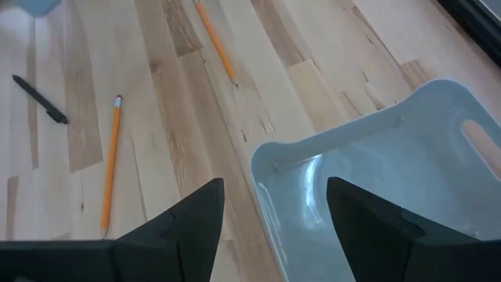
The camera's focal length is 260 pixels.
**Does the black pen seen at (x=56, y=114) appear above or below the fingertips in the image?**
Above.

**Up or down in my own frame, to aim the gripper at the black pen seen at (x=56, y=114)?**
Down.

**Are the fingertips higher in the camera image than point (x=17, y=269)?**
Yes.

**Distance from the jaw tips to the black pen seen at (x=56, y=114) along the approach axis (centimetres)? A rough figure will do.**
25 cm.

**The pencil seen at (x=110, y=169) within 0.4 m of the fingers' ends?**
Yes.

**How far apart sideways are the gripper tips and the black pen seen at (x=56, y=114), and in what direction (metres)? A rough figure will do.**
Left 0.28 m.

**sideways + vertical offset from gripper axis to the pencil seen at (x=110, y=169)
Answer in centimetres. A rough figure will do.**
Left 19 cm, then down 9 cm.

